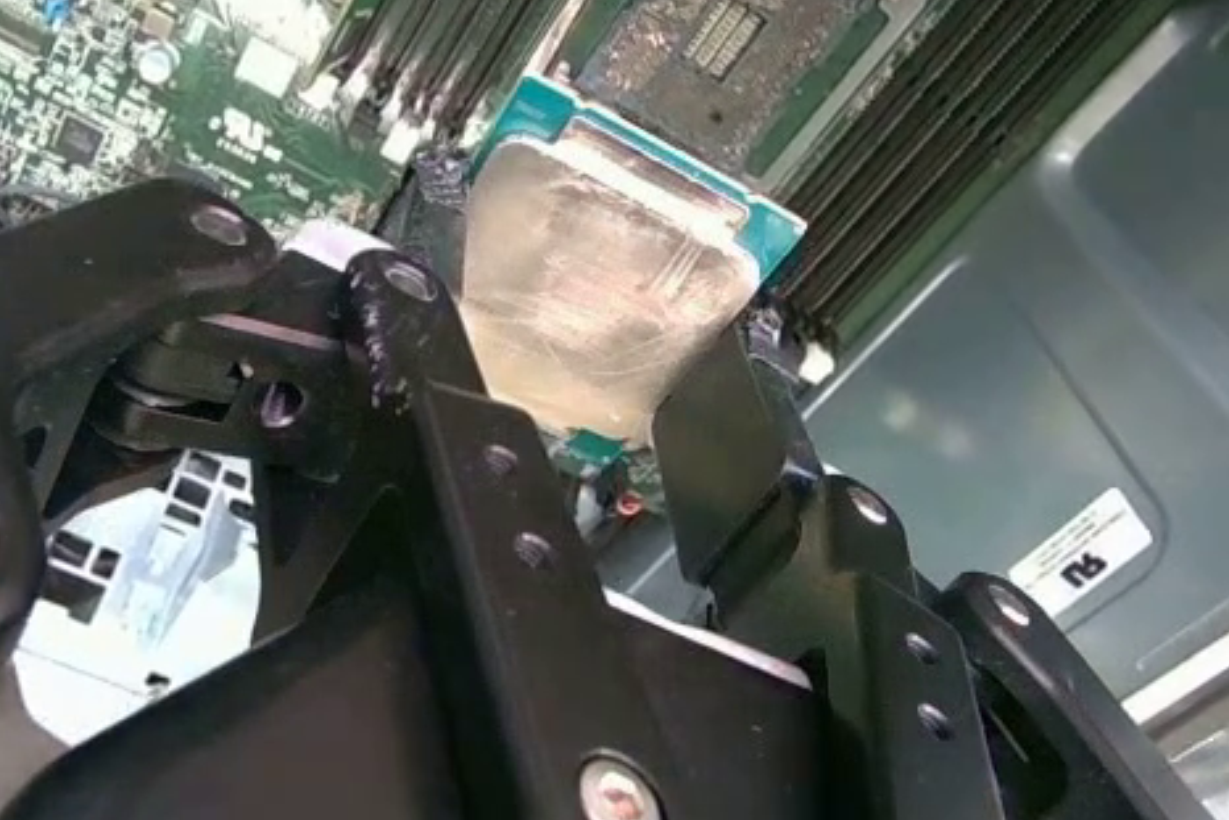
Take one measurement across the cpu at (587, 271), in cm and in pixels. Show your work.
Actual size ≈ 4.0 cm
Edges: (468, 200), (703, 341)
Apparent size = √((703 − 468)² + (341 − 200)²) = 274 px
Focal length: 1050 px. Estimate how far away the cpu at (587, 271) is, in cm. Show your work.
Distance from the camera = focal length × actual size ÷ apparent size = 1050 × 4.0 ÷ 274 = 15.3 cm
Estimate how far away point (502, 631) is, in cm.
7.0
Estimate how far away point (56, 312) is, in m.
0.082
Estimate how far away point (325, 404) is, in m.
0.108
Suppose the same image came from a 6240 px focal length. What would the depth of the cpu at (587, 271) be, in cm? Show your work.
Distance from the camera = focal length × actual size ÷ apparent size = 6240 × 4.0 ÷ 274 = 91.1 cm
